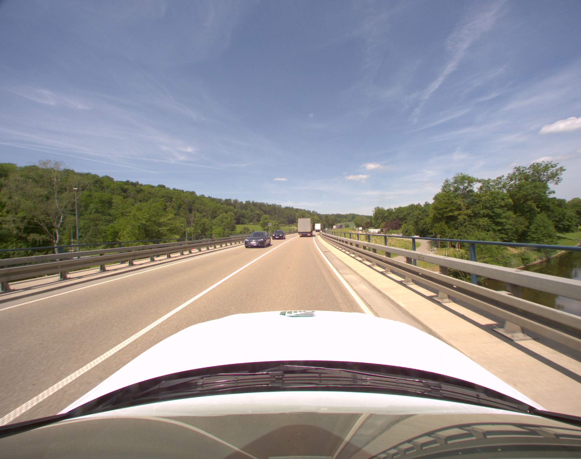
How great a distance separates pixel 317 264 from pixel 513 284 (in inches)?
278

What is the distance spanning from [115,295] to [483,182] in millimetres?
92541

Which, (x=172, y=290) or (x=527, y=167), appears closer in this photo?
(x=172, y=290)

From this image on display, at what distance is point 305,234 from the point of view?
151ft

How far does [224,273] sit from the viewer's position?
7.90 meters

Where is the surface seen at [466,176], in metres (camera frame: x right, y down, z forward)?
(47.55, -14.04, 60.15)

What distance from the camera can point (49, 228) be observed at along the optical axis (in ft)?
119

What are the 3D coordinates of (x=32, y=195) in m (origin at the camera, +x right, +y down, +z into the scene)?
(-38.69, -4.70, 32.09)

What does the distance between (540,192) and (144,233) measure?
94230mm

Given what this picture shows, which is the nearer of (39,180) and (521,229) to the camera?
(39,180)

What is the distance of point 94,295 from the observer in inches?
209

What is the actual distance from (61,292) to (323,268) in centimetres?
785

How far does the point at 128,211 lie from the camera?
3314cm

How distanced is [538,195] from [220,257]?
84.6 m

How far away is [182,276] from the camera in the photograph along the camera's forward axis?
7.55 meters

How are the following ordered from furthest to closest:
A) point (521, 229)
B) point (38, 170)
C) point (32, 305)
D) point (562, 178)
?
point (562, 178) > point (521, 229) > point (38, 170) > point (32, 305)

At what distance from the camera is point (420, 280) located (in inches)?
171

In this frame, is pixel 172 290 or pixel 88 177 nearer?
pixel 172 290

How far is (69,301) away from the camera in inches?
192

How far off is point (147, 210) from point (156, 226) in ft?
11.7

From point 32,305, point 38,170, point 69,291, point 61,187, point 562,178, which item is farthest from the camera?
point 562,178

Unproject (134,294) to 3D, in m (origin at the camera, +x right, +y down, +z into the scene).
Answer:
(-3.99, 1.63, 5.43)

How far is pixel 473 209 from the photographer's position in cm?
5806
